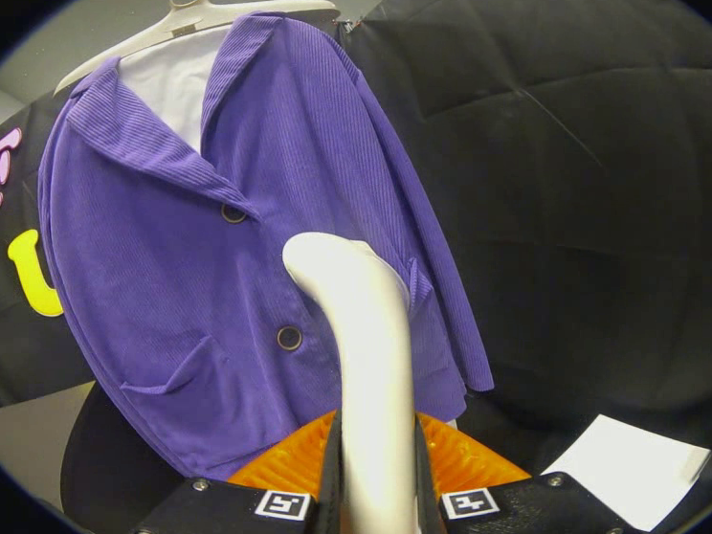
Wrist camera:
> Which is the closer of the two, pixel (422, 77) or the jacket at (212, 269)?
jacket at (212, 269)
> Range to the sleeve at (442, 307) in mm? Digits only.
304
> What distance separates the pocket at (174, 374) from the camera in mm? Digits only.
219
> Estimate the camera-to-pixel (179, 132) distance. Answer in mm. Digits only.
227
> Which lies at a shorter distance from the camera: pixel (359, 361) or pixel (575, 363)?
pixel (359, 361)
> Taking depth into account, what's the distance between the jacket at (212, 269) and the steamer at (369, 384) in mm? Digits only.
183
